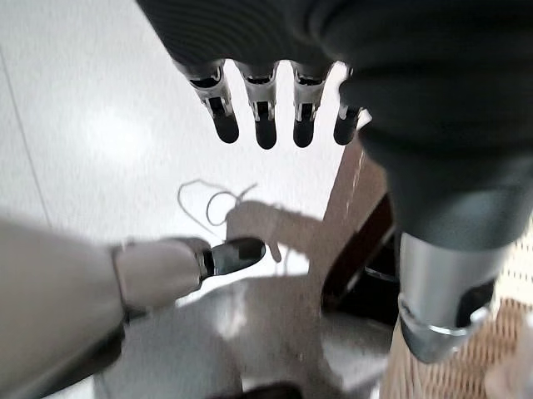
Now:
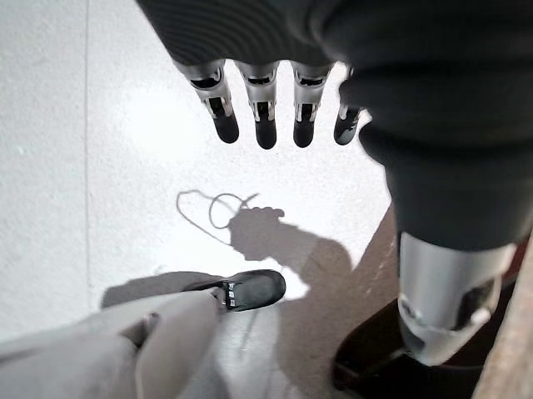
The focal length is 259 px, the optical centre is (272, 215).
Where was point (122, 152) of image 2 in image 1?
[67, 150]
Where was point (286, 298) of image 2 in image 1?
[263, 250]
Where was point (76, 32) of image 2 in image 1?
out of view
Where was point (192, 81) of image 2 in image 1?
on the gripper
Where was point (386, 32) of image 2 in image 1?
on the gripper
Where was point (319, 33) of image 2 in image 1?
on the gripper
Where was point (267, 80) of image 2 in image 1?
on the gripper
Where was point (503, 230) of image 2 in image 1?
on the gripper
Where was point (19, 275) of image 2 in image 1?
out of view
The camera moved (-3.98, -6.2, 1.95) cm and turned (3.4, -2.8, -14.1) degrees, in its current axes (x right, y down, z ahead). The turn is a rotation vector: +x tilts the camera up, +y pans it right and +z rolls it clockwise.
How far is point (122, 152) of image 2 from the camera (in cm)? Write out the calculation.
Match in image 1: (67, 150)
Lens distortion: small
With the camera's turn undone = (67, 150) rotated by (-3.4, 2.8, 14.1) degrees = (109, 124)
Parallax in y = 124 − 152 = -28 px
Pixels from centre = 124 − 215 = -91 px
Depth = (focal length × move down − pixels from centre × move ahead) ÷ parallax = (259 × (-6.2) − (-91) × 1.95) ÷ (-28) = (-1605.8 − (-177.45)) ÷ (-28) = -1428.35 ÷ (-28) = 51.0 cm
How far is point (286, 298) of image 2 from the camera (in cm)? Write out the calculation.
Match in image 1: (263, 250)
Lens distortion: small
With the camera's turn undone = (263, 250) rotated by (-3.4, 2.8, 14.1) degrees = (265, 264)
Parallax in y = 264 − 298 = -34 px
Pixels from centre = 264 − 215 = 49 px
Depth = (focal length × move down − pixels from centre × move ahead) ÷ parallax = (259 × (-6.2) − 49 × 1.95) ÷ (-34) = (-1605.8 − 95.55) ÷ (-34) = -1701.35 ÷ (-34) = 50.0 cm
